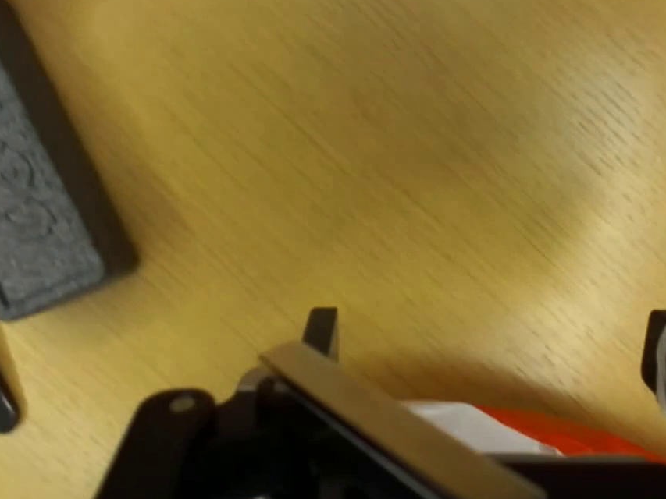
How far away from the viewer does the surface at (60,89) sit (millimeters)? Approximately 253 mm.
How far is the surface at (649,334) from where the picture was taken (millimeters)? Maybe 152 mm.
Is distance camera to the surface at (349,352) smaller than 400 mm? Yep.
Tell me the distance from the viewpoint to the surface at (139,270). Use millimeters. Around 259 mm.
